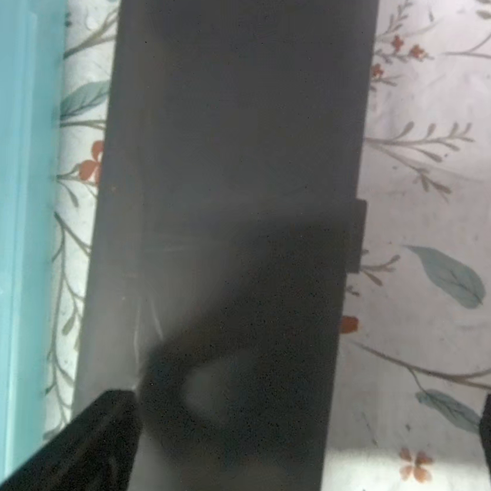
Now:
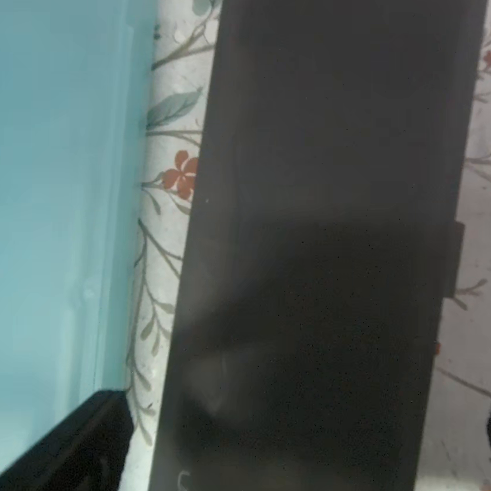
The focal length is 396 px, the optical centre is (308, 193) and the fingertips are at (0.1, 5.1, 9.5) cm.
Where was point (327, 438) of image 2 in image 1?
[247, 418]
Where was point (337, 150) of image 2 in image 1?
[247, 134]
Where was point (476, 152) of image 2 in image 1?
[386, 133]
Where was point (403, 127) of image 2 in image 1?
[310, 111]
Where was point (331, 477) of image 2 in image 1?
[252, 455]
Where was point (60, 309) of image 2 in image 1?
out of view
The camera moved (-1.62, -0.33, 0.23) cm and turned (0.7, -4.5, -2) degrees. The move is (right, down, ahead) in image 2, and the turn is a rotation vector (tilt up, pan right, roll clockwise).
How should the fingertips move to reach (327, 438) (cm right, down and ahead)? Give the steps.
In image 1: (247, 418)
Lens distortion: small
Without the rotation = (247, 418) rotated by (-0.7, 4.5, 2) degrees = (270, 420)
Parallax in x = 270 - 327 = -57 px
Pixels from centre = 270 - 308 = -38 px
Depth = (focal length * move right - pixels from centre * move ahead) / parallax = (396 * (-1.62) - (-38) * 0.23) / (-57) = (-641.52 - (-8.74)) / (-57) = -632.78 / (-57) = 11.1 cm
Right of the camera ≈ 0.5 cm
Down from the camera ≈ 6.4 cm
Offset = (right, down, depth) - fingertips = (0.5, 6.4, 11.1) - (0.1, 5.1, 9.5) = (0.4, 1.3, 1.6) cm
Would closing now pinch that exact spot? no
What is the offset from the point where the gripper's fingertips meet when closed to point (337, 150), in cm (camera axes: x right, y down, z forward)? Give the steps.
In image 1: (247, 134)
Lens distortion: small
Without the rotation = (247, 134) rotated by (-0.7, 4.5, 2) degrees = (281, 138)
Parallax in x = 281 - 337 = -56 px
Pixels from centre = 281 - 308 = -27 px
Depth = (focal length * move right - pixels from centre * move ahead) / parallax = (396 * (-1.62) - (-27) * 0.23) / (-56) = (-641.52 - (-6.21)) / (-56) = -635.31 / (-56) = 11.3 cm
Right of the camera = (x - centre x) * depth / focal length = (337 - 308) * 11.3 / 396 = 0.8 cm
Down from the camera = (y - centre y) * depth / focal length = (150 - 193) * 11.3 / 396 = -1.2 cm
Offset = (right, down, depth) - fingertips = (0.8, -1.2, 11.3) - (0.1, 5.1, 9.5) = (0.7, -6.3, 1.8) cm
Would closing now pinch that exact spot? no
